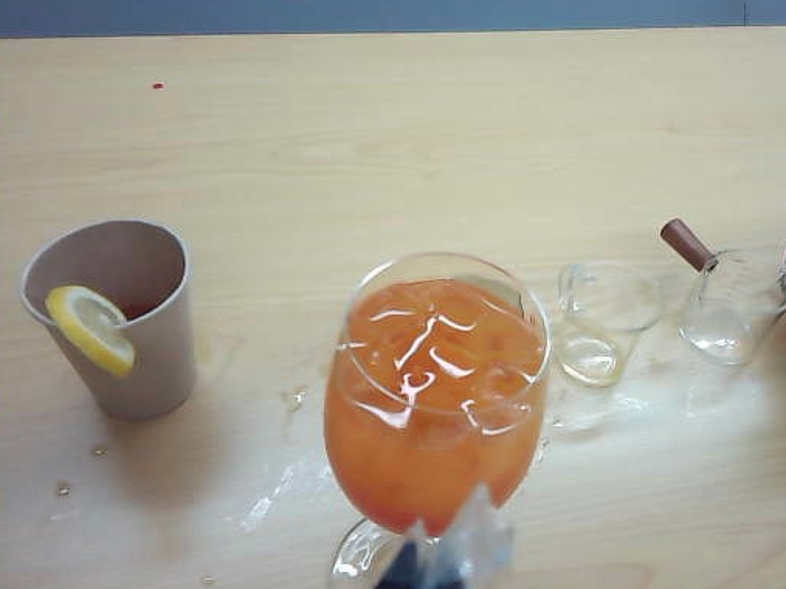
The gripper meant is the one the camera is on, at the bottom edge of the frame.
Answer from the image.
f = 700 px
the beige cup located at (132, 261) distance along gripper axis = 27.7 cm.
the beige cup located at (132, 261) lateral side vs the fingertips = Left.
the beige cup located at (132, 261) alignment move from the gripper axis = Left by 18.8 cm; down by 9.3 cm.
